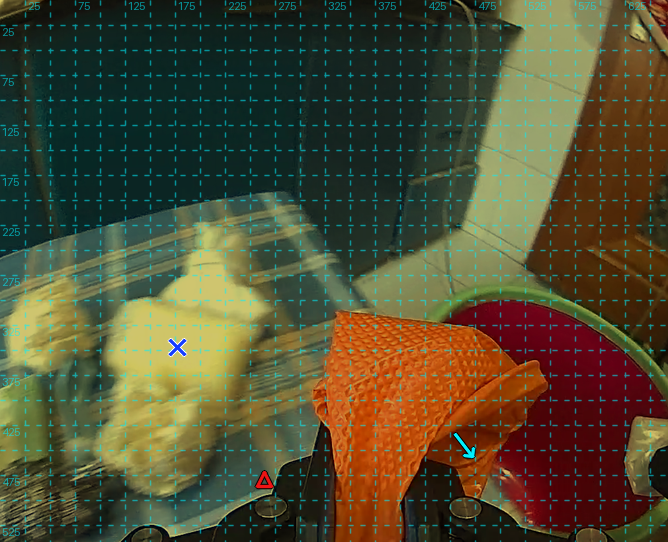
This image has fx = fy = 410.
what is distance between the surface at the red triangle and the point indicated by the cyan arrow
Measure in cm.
Estimated: 11.7 cm.

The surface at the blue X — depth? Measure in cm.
I'd estimate 20.9 cm.

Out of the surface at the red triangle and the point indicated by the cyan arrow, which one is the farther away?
That would be the surface at the red triangle.

